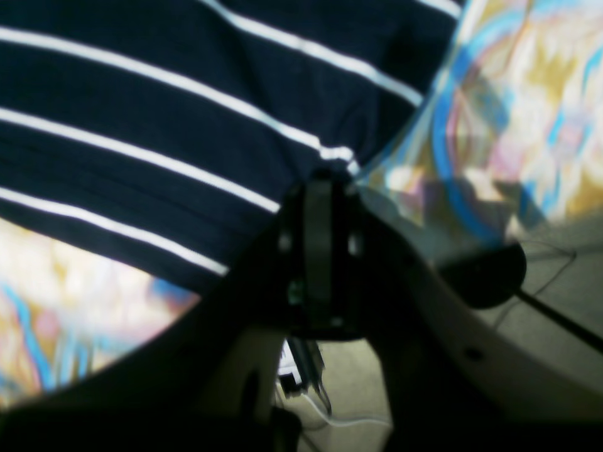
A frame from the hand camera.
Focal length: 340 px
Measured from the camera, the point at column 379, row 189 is 4.5 inches away.
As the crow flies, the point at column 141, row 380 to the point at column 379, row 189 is 3.4 inches.
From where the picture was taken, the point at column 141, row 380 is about 2.1 inches away.
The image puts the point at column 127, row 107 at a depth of 4.4 inches.
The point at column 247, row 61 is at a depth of 4.5 inches.
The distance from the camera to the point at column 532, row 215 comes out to 4.4 inches.
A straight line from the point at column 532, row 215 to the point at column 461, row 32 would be 2.5 inches long.
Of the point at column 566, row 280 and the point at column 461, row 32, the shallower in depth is the point at column 461, row 32.
